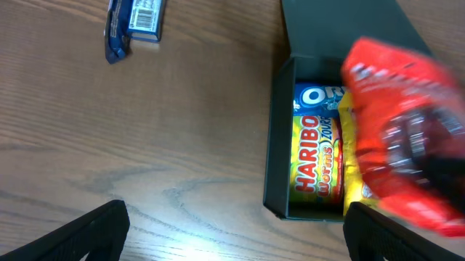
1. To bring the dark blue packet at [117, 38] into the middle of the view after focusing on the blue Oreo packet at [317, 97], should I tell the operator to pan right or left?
left
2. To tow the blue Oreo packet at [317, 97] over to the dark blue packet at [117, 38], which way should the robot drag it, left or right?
left
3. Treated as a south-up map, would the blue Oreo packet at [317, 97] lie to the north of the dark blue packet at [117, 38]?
yes
